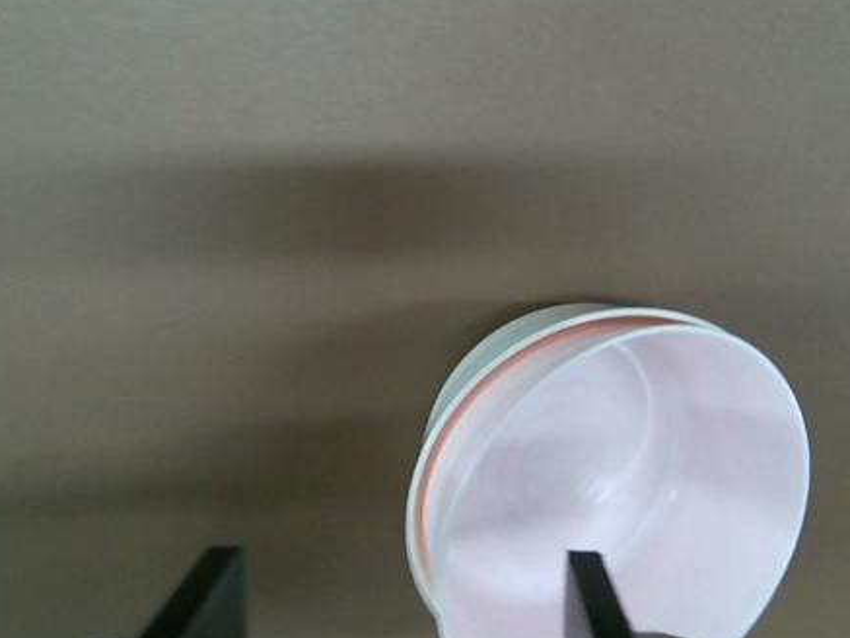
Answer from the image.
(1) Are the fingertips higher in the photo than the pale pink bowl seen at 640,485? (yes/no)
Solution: No
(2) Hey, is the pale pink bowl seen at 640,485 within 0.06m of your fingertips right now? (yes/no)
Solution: No
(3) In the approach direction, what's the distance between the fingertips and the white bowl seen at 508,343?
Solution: Roughly 62mm
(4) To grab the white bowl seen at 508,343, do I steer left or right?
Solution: Right
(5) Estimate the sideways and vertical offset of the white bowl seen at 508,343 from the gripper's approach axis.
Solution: Right by 27mm and up by 43mm
